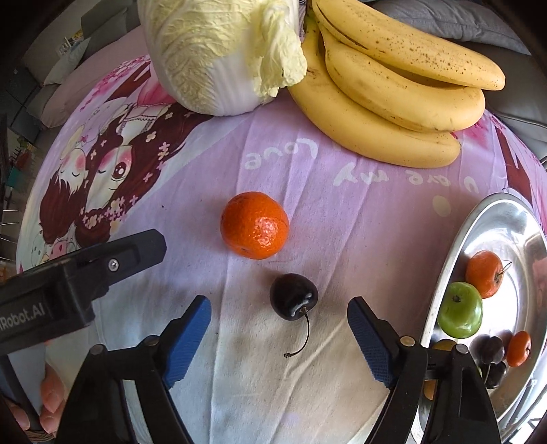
**On the image's horizontal axis, does the bright orange mandarin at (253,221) fall left or right of the cartoon-printed lilac cloth at (133,162)?**
right

**Is the bright orange mandarin thinner than 2 cm across? Return a boolean.**
false

**Seen from the camera, does the bright orange mandarin have to move closer or farther to get over to the cartoon-printed lilac cloth at (133,162)?**
farther

